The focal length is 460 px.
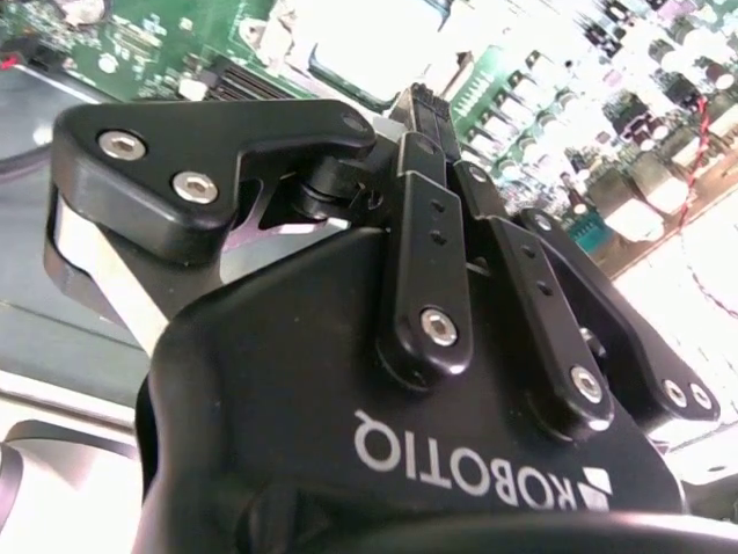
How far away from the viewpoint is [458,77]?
0.201 metres

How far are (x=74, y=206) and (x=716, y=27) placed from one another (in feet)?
0.787

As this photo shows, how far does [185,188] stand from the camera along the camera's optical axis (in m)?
0.071

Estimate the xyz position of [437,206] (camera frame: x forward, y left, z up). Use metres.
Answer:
(0.093, -0.014, 0.014)

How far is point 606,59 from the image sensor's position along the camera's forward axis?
198 mm

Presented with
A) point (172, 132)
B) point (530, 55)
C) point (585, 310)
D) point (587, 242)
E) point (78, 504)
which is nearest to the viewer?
point (172, 132)

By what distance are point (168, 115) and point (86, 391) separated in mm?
96

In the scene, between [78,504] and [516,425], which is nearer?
[516,425]

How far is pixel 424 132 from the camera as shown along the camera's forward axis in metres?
0.129

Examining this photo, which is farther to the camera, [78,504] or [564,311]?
[78,504]

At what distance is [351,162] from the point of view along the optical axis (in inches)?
4.11

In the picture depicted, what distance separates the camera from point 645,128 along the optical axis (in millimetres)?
210

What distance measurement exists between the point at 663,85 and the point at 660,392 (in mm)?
180

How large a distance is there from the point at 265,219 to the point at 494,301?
2.08 inches

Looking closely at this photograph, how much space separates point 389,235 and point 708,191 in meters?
0.199

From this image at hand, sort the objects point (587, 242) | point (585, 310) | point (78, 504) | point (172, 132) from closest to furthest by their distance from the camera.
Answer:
point (172, 132), point (585, 310), point (587, 242), point (78, 504)

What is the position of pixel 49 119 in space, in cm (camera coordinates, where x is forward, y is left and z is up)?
(19.5, 13.7, 6.7)

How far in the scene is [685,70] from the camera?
0.652ft

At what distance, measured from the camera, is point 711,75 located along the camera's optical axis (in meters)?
0.196

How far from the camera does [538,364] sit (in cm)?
7.0

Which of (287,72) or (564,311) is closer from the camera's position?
(564,311)

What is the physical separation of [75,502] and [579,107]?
0.383 m

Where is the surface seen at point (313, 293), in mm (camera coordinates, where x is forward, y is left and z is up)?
(68, 8, -2)
